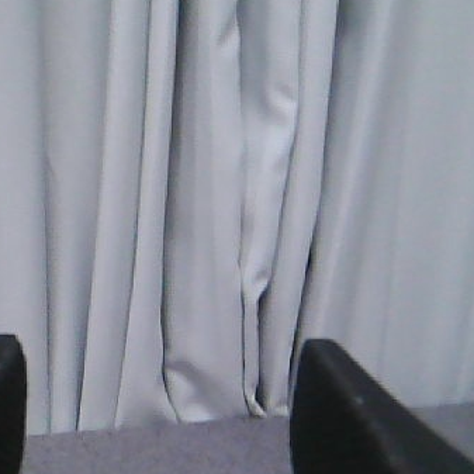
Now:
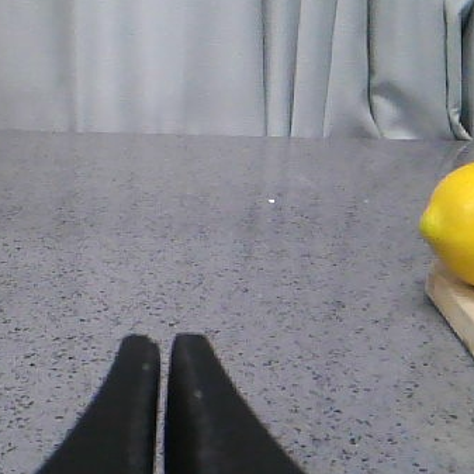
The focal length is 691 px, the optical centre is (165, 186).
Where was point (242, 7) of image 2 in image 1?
[24, 291]
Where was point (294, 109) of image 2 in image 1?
[83, 398]
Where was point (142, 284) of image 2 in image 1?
out of view
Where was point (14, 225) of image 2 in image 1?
out of view
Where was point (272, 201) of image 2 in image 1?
out of view
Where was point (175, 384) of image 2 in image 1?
on the gripper
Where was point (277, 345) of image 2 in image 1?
out of view
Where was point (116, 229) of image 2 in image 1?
out of view
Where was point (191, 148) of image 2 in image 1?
out of view
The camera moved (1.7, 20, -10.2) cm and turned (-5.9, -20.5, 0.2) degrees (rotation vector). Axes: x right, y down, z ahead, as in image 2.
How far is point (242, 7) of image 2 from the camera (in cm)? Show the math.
Match in image 1: (24, 291)
Lens distortion: small
Without the rotation = (24, 291) rotated by (5.9, 20.5, -0.2) degrees = (275, 218)
Shift in y = 218 - 7 = 211 px
Pixels from centre = 218 - 186 = 32 px
Depth = (focal length * move down - pixels from centre * move ahead) / shift = (691 * 20 - 32 * (-10.2)) / 211 = (13820 - (-326.4)) / 211 = 14146.4 / 211 = 67.0 cm
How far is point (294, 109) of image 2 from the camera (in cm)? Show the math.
Match in image 1: (83, 398)
Lens distortion: small
Without the rotation = (83, 398) rotated by (5.9, 20.5, -0.2) degrees = (334, 325)
Shift in y = 325 - 109 = 216 px
Pixels from centre = 325 - 186 = 139 px
Depth = (focal length * move down - pixels from centre * move ahead) / shift = (691 * 20 - 139 * (-10.2)) / 216 = (13820 - (-1417.8)) / 216 = 15237.8 / 216 = 70.5 cm
